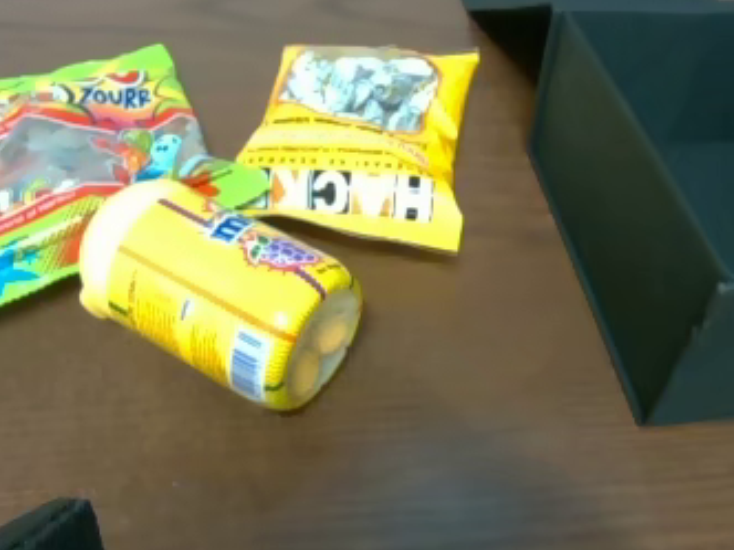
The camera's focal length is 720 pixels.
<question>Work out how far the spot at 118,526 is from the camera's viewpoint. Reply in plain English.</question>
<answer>It's roughly 9 in from the lens.</answer>
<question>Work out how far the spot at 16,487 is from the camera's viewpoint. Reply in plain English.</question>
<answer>It's roughly 10 in from the lens.</answer>
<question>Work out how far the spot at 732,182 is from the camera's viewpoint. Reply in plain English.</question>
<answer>It's roughly 14 in from the lens.</answer>
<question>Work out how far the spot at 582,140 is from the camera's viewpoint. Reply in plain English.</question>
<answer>It's roughly 12 in from the lens.</answer>
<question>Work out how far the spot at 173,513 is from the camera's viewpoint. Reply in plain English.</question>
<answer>It's roughly 9 in from the lens.</answer>
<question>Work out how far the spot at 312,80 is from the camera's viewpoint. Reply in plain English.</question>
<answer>It's roughly 15 in from the lens.</answer>
